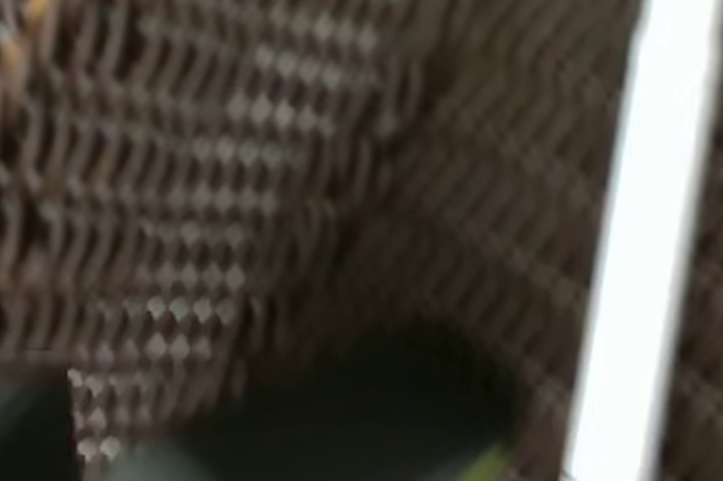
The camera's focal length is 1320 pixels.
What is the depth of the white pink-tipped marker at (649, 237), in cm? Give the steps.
Physical size ≈ 1.7 cm
Edge pixels: (602, 230), (693, 245)
Size in pixels = sqrt((693 - 602)^2 + (245 - 230)^2) = 92 px
Distance = focal length * physical size / size in pixels = 1320 * 1.7 / 92 = 24.4 cm
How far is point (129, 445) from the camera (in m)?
0.304
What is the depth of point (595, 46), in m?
0.272
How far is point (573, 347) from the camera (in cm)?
27.4
